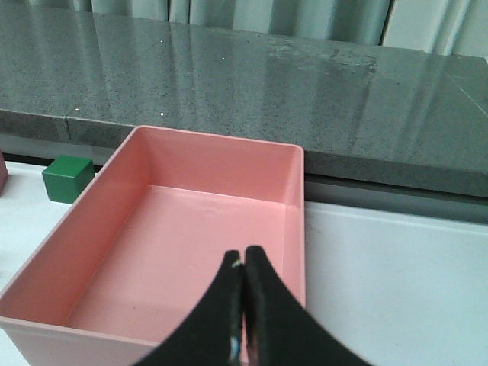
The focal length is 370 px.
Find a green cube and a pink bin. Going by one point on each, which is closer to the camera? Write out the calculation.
Green cube: pixel (69, 174), depth ≈ 51.0 cm
Pink bin: pixel (131, 258), depth ≈ 44.9 cm
Comparison: 44.9 < 51.0
Answer: pink bin
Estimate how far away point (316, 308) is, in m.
0.419
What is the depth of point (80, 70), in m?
0.702
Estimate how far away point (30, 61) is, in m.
0.724
